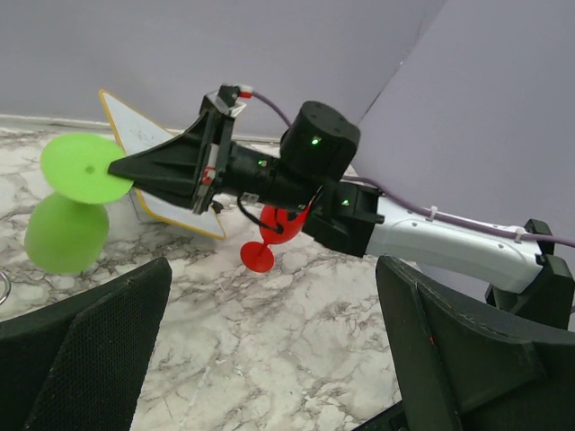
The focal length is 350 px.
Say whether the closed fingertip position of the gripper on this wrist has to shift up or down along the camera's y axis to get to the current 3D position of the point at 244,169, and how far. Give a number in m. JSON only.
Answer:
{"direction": "up", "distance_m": 0.072}

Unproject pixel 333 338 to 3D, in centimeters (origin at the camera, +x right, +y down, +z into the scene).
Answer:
(8.4, 23.2, 68.7)

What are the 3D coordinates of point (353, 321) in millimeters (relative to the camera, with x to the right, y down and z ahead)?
(132, 211, 738)

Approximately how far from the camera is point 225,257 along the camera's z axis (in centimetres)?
69.2

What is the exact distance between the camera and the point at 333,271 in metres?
0.803

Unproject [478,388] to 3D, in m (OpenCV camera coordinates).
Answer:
(0.039, 0.034, 0.072)

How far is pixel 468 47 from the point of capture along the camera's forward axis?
2.815ft

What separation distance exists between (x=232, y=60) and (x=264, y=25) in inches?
4.00

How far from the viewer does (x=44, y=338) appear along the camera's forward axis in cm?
7.1

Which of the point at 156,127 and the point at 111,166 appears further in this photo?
the point at 156,127

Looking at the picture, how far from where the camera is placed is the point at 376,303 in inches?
31.68

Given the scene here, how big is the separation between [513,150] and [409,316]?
85.4 cm

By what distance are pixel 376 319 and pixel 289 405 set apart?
11.49 inches

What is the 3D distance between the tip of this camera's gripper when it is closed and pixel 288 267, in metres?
0.608

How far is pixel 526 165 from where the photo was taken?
2.557ft

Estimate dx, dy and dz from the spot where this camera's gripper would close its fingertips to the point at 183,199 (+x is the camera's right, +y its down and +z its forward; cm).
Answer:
(-10.2, -3.9, 20.9)

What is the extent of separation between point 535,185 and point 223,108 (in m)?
0.714

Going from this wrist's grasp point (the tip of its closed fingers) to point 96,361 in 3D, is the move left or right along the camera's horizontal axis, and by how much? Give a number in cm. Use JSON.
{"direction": "left", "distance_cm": 4.3}

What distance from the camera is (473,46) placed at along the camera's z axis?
0.848m

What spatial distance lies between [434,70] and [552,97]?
29.8cm

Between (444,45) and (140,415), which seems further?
(444,45)

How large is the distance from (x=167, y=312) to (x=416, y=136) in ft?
2.618

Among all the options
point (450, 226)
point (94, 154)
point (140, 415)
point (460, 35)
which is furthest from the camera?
point (460, 35)

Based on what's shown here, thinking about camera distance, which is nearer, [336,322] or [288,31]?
[336,322]

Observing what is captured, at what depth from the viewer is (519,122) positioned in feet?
2.569

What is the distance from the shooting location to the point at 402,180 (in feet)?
3.407

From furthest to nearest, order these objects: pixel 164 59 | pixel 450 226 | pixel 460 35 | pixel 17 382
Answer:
pixel 460 35, pixel 164 59, pixel 450 226, pixel 17 382
